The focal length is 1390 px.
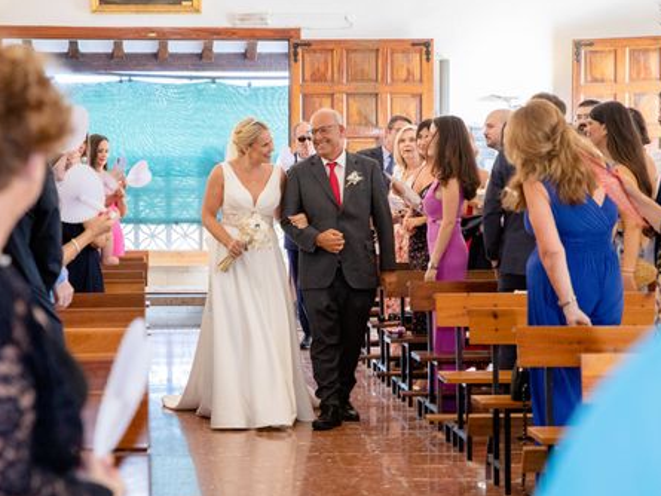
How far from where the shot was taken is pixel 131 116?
69.2 feet

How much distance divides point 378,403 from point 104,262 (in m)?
2.85

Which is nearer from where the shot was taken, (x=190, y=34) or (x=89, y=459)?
(x=89, y=459)

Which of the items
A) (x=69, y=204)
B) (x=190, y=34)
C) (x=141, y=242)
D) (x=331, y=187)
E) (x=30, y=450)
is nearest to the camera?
(x=30, y=450)

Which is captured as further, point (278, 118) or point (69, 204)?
point (278, 118)

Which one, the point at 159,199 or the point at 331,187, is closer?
the point at 331,187

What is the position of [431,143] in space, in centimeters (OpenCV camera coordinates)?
(63, -65, 868)

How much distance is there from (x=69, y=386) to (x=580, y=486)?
1.50 metres

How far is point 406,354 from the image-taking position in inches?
380

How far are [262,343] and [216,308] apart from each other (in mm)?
360

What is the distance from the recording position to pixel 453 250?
9140 mm

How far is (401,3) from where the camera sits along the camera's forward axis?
53.3 ft

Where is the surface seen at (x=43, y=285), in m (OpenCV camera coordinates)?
(-0.96, 0.13, 4.65)

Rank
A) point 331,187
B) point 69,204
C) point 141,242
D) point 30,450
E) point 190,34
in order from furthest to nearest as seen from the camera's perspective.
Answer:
1. point 141,242
2. point 190,34
3. point 331,187
4. point 69,204
5. point 30,450

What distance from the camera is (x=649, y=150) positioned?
1584 centimetres

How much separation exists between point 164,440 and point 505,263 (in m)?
2.27

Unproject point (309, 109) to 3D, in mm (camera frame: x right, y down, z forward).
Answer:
(-241, -1606, 16144)

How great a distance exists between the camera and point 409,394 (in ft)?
29.7

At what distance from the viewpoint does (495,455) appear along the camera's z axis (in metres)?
6.75

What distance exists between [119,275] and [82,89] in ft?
37.5

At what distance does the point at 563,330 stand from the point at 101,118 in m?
16.1

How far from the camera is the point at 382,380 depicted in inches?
415

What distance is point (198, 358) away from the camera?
897 cm
